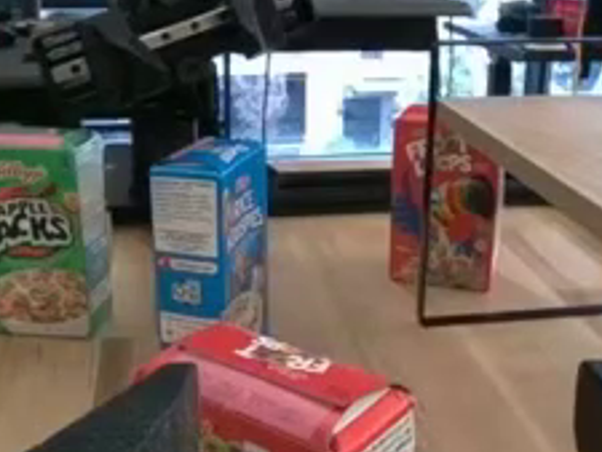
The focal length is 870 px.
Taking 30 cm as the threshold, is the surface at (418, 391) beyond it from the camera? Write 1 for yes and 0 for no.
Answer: 1
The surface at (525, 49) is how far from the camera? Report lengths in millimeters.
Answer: About 2458 mm from the camera.
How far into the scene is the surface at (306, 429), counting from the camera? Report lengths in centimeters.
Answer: 22.2 cm.
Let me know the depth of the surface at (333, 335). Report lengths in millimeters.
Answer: Estimated at 547 mm.
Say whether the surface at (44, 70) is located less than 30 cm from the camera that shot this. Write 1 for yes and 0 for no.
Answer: 0
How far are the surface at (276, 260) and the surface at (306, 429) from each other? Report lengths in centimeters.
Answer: About 44.7 cm apart.
